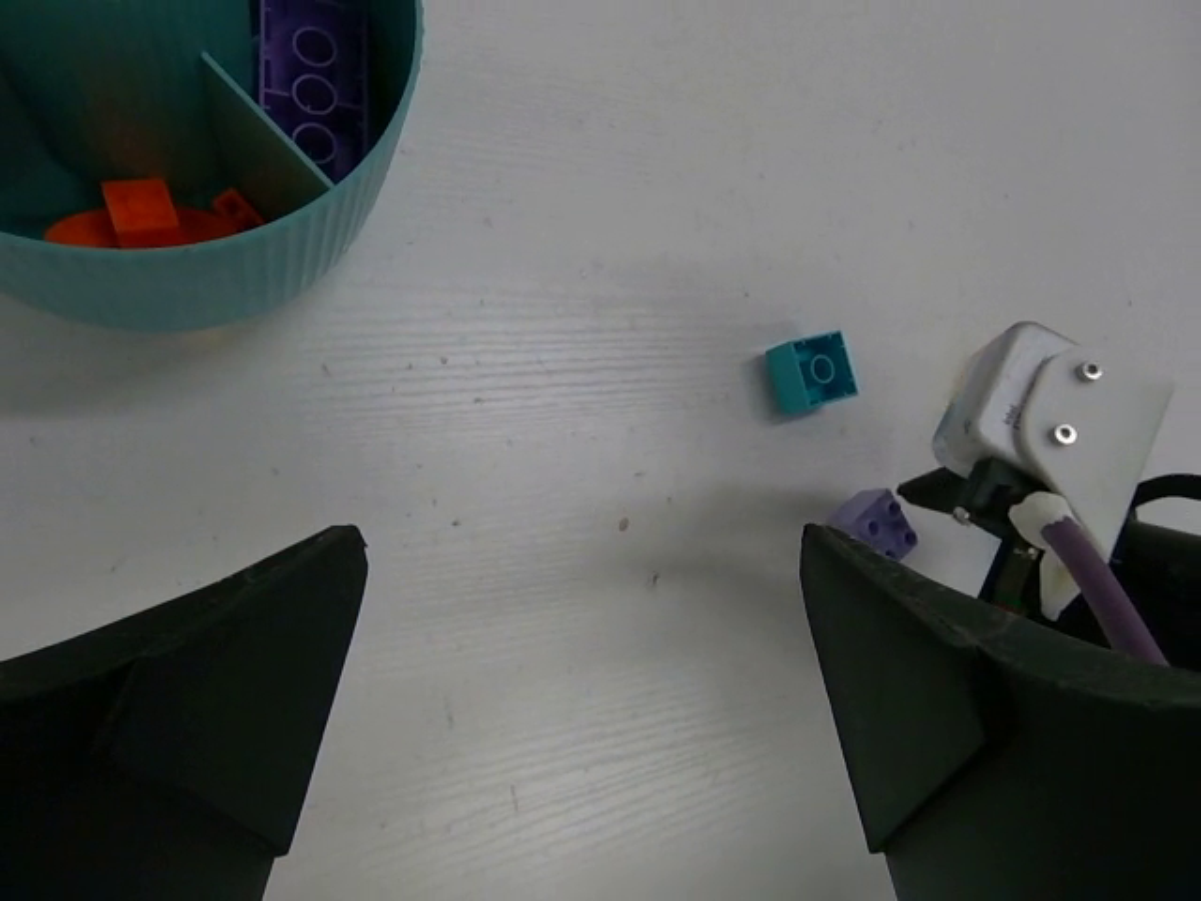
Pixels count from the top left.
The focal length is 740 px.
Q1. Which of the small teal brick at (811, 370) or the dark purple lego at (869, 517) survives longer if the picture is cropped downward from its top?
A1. the dark purple lego

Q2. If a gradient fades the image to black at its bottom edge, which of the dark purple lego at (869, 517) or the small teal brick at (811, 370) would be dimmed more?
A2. the dark purple lego

